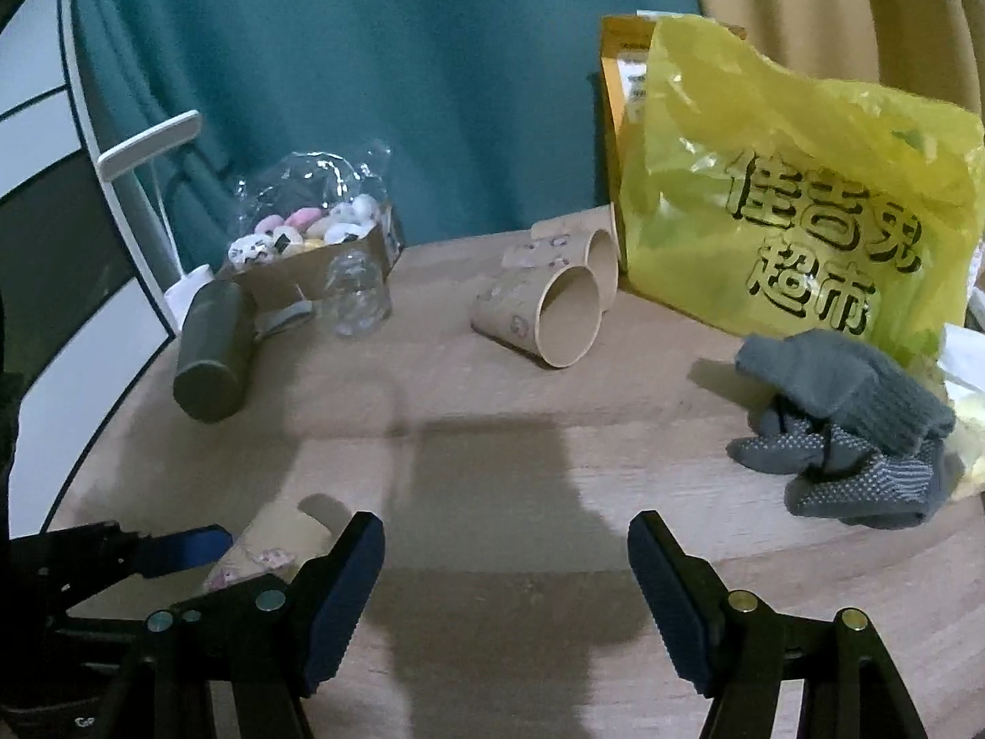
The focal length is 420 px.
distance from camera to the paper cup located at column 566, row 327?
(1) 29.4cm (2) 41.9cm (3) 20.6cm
1
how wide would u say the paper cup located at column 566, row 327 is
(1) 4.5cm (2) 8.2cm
2
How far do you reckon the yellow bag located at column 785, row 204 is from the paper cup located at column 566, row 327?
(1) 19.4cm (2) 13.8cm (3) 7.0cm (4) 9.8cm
1
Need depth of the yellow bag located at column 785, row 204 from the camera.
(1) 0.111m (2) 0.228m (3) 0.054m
2
